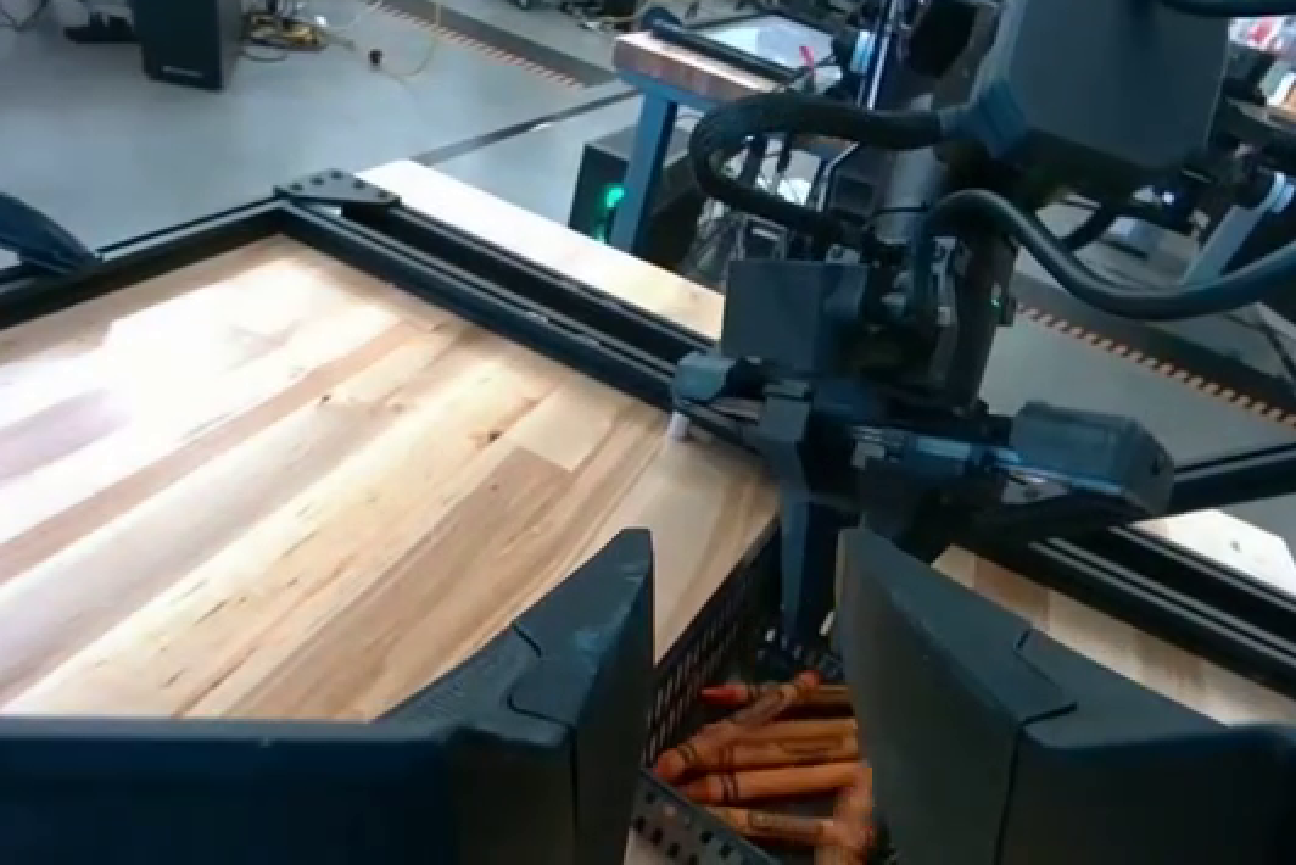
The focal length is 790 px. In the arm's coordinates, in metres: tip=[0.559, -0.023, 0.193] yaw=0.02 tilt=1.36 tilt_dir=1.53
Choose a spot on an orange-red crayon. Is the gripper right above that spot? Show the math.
Orange-red crayon: at (819, 778)
Spot straight below the gripper: below the image
Gap right in the image ≈ 0.094 m
Gap up in the image ≈ 0.101 m
Image right, in the arm's axes = (cos(yaw), sin(yaw)) = (cos(0.02), sin(0.02)) = (1.000, 0.020)
Image up, in the arm's axes = (-sin(yaw), cos(yaw)) = (-0.020, 1.000)
Move = gap right × image right + gap up × image up = 0.094 × (1.000, 0.020) + 0.101 × (-0.020, 1.000) = (0.092, 0.103) m
Goal = tip + move = (0.559, -0.023) + (0.092, 0.103) = (0.651, 0.080) m
Length of the move = √(0.092² + 0.103²) = 0.138 m
Lined up (within 0.02 m)? 0.138 ≥ 0.02, so no
